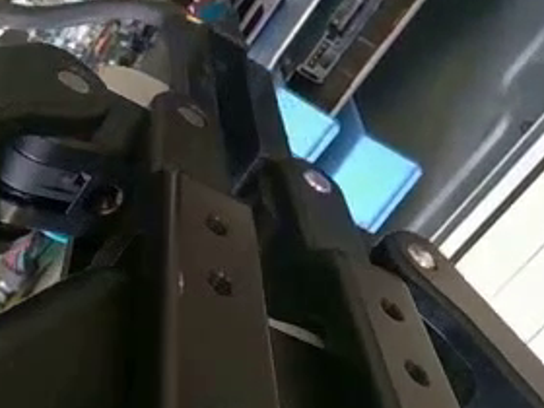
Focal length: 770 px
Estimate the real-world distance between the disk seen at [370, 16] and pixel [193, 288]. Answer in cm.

14.5 centimeters

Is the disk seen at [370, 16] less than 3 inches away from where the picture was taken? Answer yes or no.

no

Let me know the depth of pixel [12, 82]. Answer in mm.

100 millimeters

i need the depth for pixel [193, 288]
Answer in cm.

8.3 centimeters

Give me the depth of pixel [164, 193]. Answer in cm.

9.6 centimeters

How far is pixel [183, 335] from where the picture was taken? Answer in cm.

7.6 centimeters

